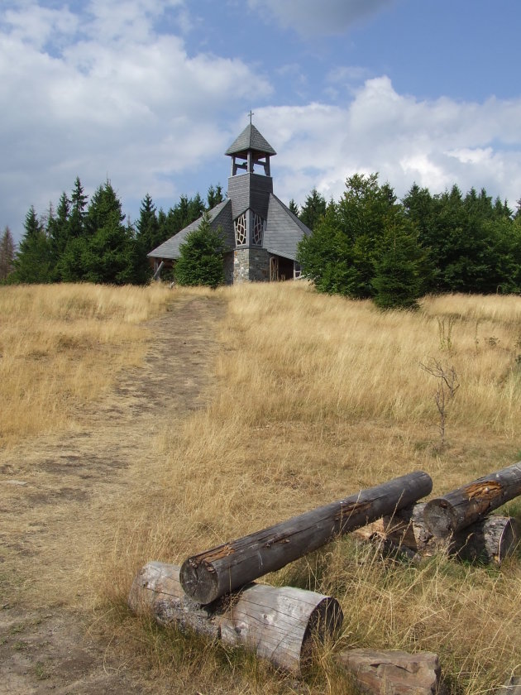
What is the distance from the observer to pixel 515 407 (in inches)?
362

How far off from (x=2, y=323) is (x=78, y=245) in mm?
14096

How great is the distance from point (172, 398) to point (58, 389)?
1918mm

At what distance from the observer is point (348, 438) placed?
7.93 meters

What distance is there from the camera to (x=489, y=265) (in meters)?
31.7

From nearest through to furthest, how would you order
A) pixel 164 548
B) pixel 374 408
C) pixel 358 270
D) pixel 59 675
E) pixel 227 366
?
pixel 59 675 < pixel 164 548 < pixel 374 408 < pixel 227 366 < pixel 358 270

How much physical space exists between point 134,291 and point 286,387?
41.5 feet

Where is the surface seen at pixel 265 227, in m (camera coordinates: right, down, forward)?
(0.27, -7.18, 34.66)

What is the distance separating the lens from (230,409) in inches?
344

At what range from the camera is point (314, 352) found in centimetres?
1269

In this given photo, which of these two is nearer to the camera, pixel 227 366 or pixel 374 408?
pixel 374 408

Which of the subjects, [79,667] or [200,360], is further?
[200,360]

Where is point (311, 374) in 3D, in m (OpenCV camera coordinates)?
(0.97, 0.51, 11.05)

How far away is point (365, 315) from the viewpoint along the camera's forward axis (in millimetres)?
18125

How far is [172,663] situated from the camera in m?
3.08

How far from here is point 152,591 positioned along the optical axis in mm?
3377

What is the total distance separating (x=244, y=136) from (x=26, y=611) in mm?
33306

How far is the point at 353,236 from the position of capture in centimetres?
2361

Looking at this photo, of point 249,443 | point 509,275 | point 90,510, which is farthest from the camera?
point 509,275

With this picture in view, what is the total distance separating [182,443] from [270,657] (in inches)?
180

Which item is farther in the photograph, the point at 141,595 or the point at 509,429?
the point at 509,429

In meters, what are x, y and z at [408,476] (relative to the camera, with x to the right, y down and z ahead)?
(1.28, 1.11, 4.99)

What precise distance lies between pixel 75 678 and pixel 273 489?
3242mm
